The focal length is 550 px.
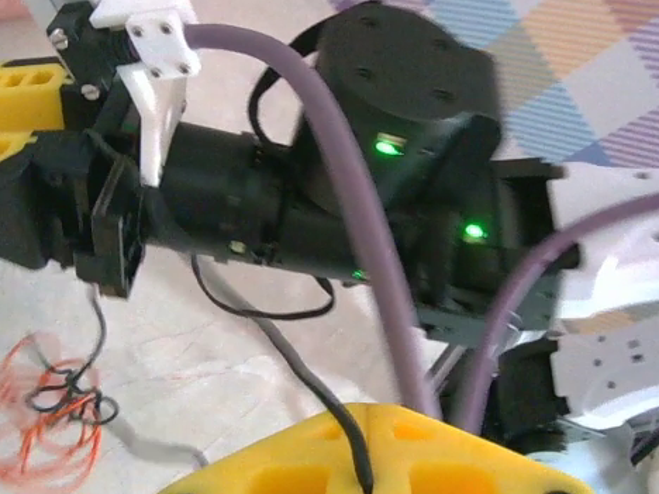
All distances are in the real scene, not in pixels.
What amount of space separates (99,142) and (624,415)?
1.252 ft

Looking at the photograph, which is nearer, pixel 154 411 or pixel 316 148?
pixel 316 148

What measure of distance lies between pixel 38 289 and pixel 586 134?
601 mm

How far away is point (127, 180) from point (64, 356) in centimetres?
19.2

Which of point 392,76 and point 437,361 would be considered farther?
point 437,361

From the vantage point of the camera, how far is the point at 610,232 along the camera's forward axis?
22.9 cm

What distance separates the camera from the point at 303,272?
0.247 m

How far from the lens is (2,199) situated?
202 mm

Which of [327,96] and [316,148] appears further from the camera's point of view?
[316,148]

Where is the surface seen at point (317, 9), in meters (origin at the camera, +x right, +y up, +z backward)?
(-0.015, 0.294, -0.673)

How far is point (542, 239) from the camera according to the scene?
0.237m

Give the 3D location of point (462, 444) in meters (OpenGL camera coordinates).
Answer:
(0.018, -0.027, -0.075)

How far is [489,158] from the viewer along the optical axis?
192 millimetres

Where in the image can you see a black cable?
(290,361)

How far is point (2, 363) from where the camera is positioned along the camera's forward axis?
0.329 metres

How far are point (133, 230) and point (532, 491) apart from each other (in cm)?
19.0

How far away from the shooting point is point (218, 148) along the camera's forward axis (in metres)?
0.228

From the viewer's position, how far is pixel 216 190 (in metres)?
0.224
